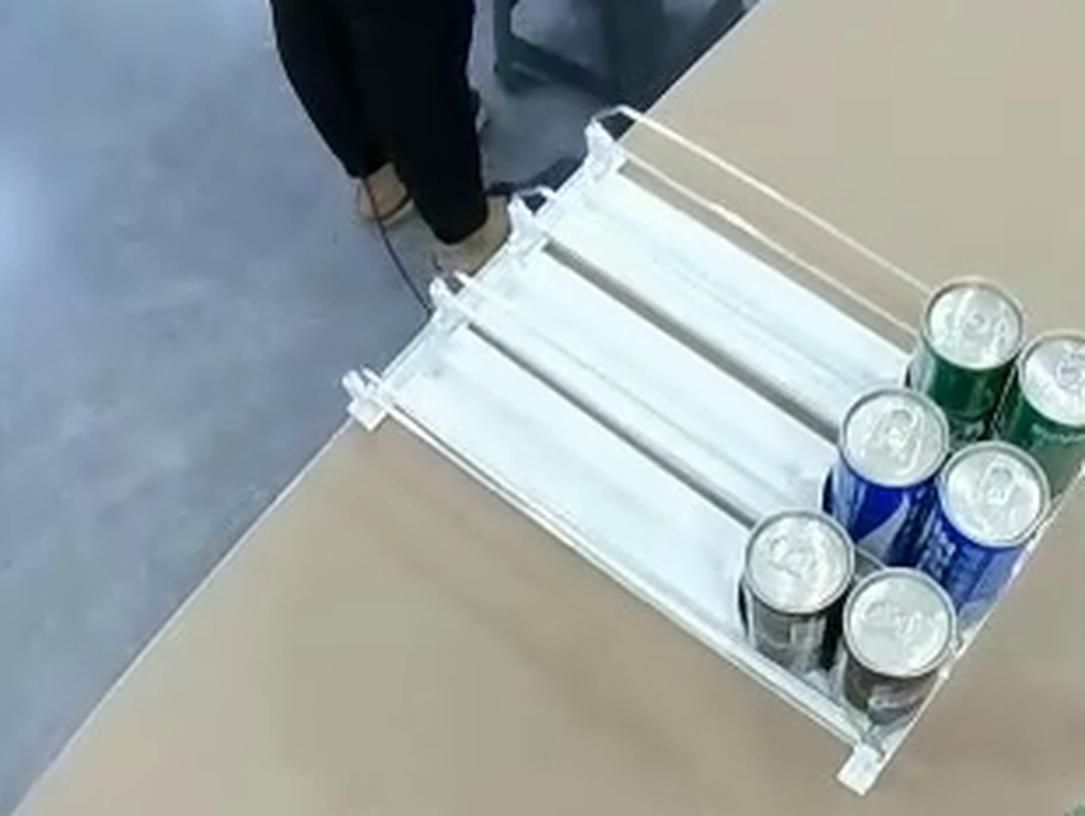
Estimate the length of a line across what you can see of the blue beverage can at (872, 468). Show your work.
Physical size ≈ 4.5 cm
Endpoints: (839, 457), (932, 488)
Size in pixels = √((932 − 839)² + (488 − 457)²) = 98 px
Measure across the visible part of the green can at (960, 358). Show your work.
Physical size ≈ 4.7 cm
Endpoints: (920, 345), (1009, 375)
Size in pixels = √((1009 − 920)² + (375 − 345)²) = 94 px
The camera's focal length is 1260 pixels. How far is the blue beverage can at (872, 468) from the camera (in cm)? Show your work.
Distance from the camera = focal length × physical size / size in pixels = 1260 × 4.5 / 98 = 57.9 cm
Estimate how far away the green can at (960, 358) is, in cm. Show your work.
Distance from the camera = focal length × physical size / size in pixels = 1260 × 4.7 / 94 = 63.0 cm
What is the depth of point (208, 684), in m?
0.680
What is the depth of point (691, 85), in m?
0.849
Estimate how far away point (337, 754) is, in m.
0.665
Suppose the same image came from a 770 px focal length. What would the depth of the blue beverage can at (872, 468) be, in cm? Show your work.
Distance from the camera = focal length × physical size / size in pixels = 770 × 4.5 / 98 = 35.4 cm
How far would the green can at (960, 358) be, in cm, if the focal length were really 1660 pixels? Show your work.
Distance from the camera = focal length × physical size / size in pixels = 1660 × 4.7 / 94 = 83.0 cm
